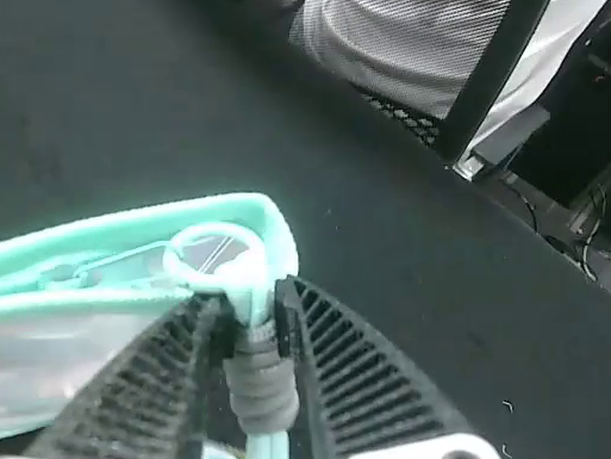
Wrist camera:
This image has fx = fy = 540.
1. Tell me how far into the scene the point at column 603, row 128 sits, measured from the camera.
~1.040 metres.
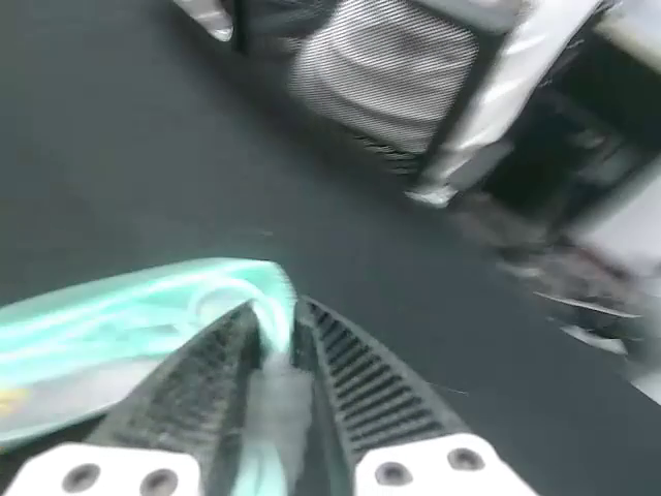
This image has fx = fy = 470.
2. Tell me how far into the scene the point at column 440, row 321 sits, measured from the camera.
~0.428 metres.
